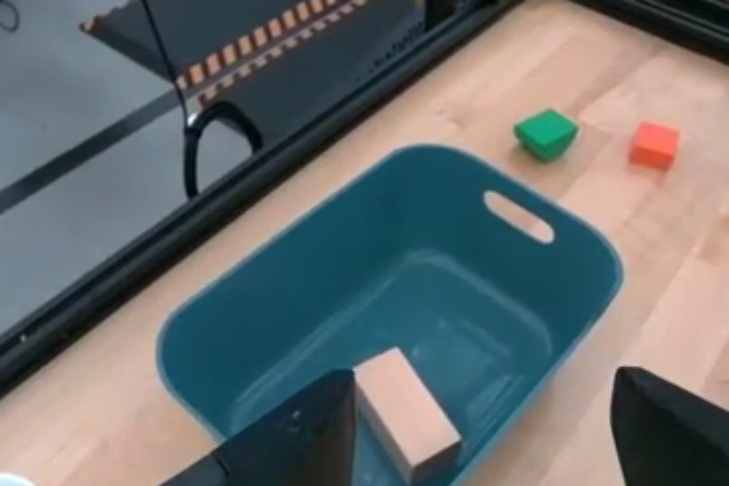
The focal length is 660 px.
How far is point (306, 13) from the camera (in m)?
2.18
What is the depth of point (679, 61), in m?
0.58
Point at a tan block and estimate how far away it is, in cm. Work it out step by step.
Pixel: (403, 414)
Edge pixels: (370, 359), (439, 469)
Size in the image = √((439 - 370)² + (469 - 359)²) = 130 px
Real size ≈ 6.6 cm
Depth = focal length × real size / size in the image = 660 × 6.6 / 130 = 33.5 cm
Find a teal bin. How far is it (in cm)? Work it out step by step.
Pixel: (272, 359)
Edge pixels: (286, 231), (512, 421)
Size in the image = √((512 - 286)² + (421 - 231)²) = 295 px
Real size ≈ 15.9 cm
Depth = focal length × real size / size in the image = 660 × 15.9 / 295 = 35.6 cm
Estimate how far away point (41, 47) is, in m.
2.10
